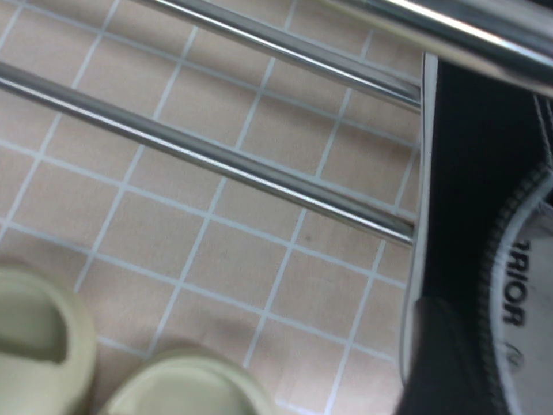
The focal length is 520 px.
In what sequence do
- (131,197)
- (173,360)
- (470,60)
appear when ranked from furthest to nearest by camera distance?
(131,197) → (173,360) → (470,60)

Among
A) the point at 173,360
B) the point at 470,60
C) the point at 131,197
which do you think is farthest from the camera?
the point at 131,197

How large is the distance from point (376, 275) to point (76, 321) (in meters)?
0.156

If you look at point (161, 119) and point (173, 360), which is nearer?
point (173, 360)

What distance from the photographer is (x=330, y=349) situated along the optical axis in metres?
0.282

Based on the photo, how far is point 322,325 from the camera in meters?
0.285

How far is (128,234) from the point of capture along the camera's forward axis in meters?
0.294

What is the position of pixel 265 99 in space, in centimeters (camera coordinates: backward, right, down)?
(-31.8, -0.6, -6.5)

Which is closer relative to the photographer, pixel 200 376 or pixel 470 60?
pixel 470 60

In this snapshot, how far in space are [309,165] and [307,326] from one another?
0.093 meters

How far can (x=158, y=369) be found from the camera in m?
0.253

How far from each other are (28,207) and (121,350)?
0.317 feet

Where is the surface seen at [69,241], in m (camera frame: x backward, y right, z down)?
(-0.294, -0.111, 0.018)

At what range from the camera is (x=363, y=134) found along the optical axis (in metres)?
0.310

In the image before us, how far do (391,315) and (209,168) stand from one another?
13.2 centimetres

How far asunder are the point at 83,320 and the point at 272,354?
0.312 ft

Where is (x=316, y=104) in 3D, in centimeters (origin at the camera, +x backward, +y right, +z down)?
(-31.6, 2.4, -6.2)

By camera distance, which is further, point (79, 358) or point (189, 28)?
point (189, 28)

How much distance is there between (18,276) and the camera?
26.8 cm

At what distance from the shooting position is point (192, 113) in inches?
12.52

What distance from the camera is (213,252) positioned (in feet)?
0.964

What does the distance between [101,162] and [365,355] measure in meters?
0.185

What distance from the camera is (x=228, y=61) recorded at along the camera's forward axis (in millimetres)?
324
